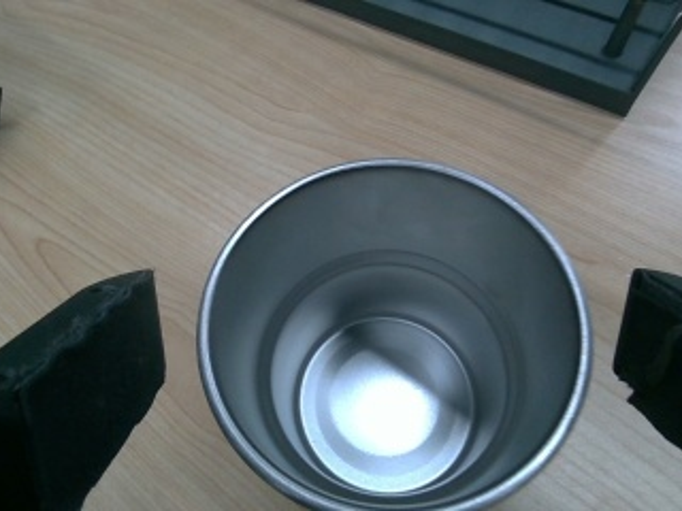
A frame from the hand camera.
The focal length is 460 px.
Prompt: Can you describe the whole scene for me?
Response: An empty metal cup stands on a light wood-grain surface, seen from above, with a bright patch of light at its bottom. Dark gripper fingers come in from the left and right edges. Part of a dark, flat object with straight edges and grooves shows at the upper right.

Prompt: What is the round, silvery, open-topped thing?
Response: A metal cup

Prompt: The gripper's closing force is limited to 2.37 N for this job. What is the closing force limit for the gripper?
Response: 2.37 N

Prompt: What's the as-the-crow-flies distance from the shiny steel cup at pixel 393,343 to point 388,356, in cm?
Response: approx. 0.5 cm

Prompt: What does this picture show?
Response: It shows an empty silver metal cup on a wood-grain surface between two dark gripper fingers.

